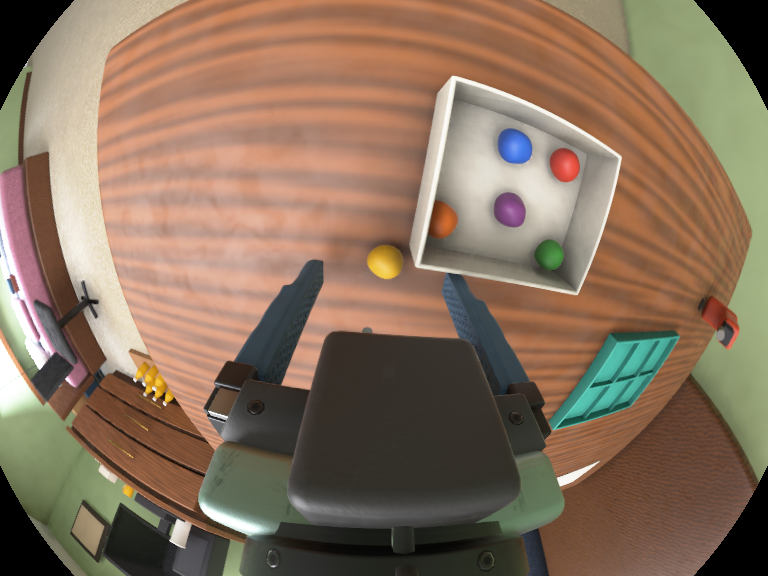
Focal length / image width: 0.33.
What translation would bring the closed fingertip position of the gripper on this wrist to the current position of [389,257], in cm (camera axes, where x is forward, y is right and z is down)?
(-0.5, 0.3, -1.2)

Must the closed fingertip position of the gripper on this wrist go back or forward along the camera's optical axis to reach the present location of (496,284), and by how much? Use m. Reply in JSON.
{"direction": "forward", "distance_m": 0.026}

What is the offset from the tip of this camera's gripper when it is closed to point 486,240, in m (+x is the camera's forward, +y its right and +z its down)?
(0.005, 0.075, -0.027)

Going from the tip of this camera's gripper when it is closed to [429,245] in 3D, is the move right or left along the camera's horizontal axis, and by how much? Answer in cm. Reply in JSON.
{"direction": "right", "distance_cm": 3.2}

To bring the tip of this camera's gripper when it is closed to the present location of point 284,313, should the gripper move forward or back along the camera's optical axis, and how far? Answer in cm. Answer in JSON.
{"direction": "back", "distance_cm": 6.3}

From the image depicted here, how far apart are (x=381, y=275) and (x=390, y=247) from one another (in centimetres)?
2.0

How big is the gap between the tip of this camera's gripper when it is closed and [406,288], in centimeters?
3.4

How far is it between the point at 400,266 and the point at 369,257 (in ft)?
0.07

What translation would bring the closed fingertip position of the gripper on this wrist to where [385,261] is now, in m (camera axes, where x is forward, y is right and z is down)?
(-0.006, 0.001, -0.009)

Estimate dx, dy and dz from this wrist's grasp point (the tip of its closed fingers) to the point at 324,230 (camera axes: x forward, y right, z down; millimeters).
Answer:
(6, -42, -33)

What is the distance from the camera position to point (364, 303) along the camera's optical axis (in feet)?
0.67

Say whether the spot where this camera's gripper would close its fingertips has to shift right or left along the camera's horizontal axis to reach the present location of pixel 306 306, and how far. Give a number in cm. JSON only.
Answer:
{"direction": "left", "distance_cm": 4.0}

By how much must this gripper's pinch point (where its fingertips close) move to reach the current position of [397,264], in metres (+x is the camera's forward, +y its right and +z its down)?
(-0.003, 0.009, -0.008)

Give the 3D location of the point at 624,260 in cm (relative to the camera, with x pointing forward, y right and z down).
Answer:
(18.0, 25.0, -2.9)

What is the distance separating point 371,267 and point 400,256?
0.02 metres

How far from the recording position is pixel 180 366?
25.3 cm

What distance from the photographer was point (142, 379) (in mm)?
1569

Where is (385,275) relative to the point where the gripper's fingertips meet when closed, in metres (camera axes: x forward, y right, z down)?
(0.000, 0.001, -0.001)

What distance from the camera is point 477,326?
11.1cm

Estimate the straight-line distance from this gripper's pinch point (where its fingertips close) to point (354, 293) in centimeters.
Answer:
4.0
